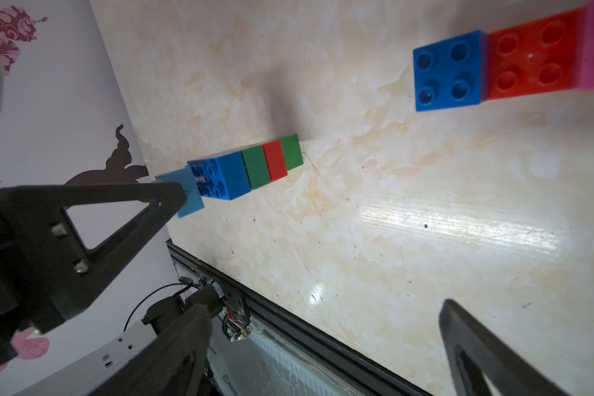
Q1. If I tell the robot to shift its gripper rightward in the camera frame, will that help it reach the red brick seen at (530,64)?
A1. yes

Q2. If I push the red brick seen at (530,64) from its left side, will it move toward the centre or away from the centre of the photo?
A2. away from the centre

